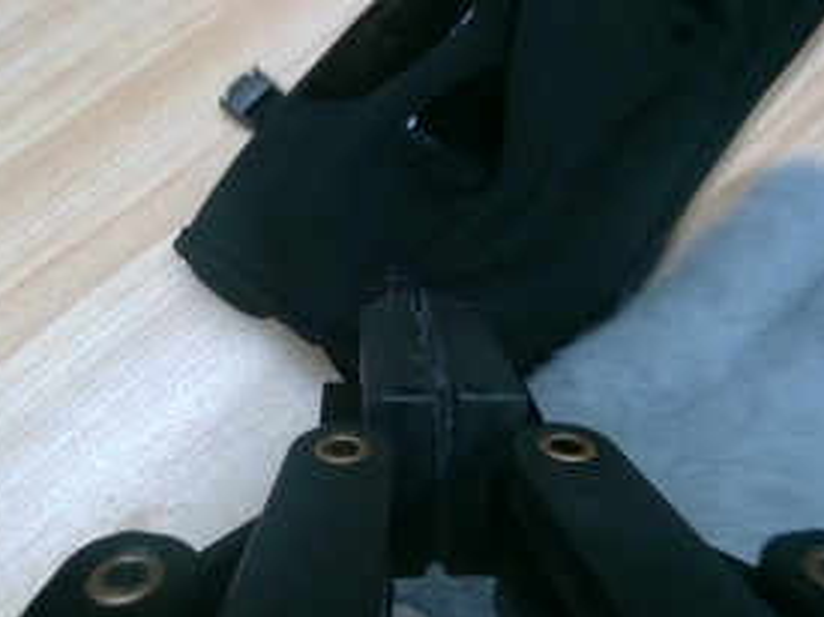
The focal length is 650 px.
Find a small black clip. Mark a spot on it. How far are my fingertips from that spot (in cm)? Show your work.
Where the fingertips would meet: at (429, 371), depth ≈ 11.2 cm
Small black clip: at (253, 94), depth ≈ 16.7 cm
Forward = object depth − fingertip depth = 16.7 − 11.2 = 5.5 cm
Right of the fingertips ≈ -4.1 cm
Down from the fingertips ≈ -7.1 cm
Straight-line distance = √(forward² + right² + down²) = √(5.5² + (-4.1)² + (-7.1)²) = 9.9 cm
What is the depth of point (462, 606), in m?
0.12
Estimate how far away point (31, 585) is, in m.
0.14
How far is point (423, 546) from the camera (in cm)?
8.9
